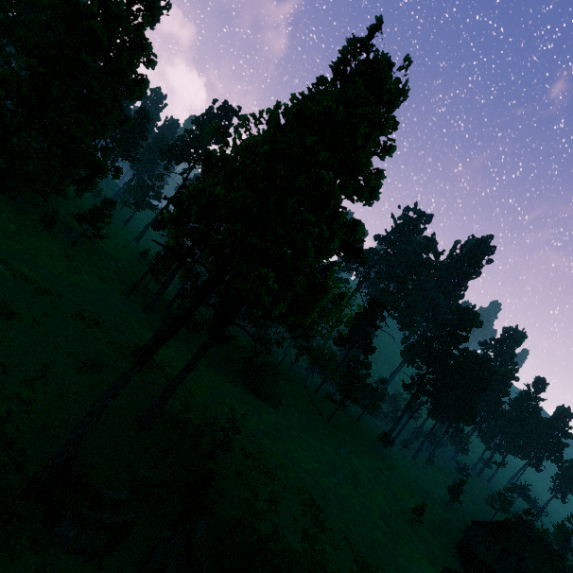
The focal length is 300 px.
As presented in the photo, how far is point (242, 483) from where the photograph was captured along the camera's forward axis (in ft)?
89.6

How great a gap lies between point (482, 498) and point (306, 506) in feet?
239

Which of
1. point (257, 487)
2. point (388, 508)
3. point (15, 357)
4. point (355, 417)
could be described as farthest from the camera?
point (355, 417)

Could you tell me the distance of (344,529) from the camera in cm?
3194

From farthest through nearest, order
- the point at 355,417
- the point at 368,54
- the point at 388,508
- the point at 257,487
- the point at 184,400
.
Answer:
the point at 355,417 → the point at 388,508 → the point at 184,400 → the point at 257,487 → the point at 368,54

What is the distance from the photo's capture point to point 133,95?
18981mm

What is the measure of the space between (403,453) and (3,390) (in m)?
78.2

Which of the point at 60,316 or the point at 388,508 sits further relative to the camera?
the point at 388,508

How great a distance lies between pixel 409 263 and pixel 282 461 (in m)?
58.9

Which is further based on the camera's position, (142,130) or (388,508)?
(142,130)

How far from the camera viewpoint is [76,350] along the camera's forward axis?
27276mm

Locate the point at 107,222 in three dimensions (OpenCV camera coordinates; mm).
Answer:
(-25925, -9267, 43942)

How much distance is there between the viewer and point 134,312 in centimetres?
4324

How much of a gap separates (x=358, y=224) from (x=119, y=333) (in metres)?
30.2

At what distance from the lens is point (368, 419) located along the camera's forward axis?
74057 millimetres

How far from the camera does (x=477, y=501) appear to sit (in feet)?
243

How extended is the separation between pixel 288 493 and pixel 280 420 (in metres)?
16.0

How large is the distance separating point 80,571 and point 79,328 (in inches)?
837

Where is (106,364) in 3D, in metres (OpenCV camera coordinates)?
(-16.91, 7.32, 28.77)

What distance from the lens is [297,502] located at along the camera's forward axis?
3039 cm

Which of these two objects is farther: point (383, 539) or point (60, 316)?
point (383, 539)

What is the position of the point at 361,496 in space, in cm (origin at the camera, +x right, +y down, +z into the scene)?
(1040, 2899, 4218)

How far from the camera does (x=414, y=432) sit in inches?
3104
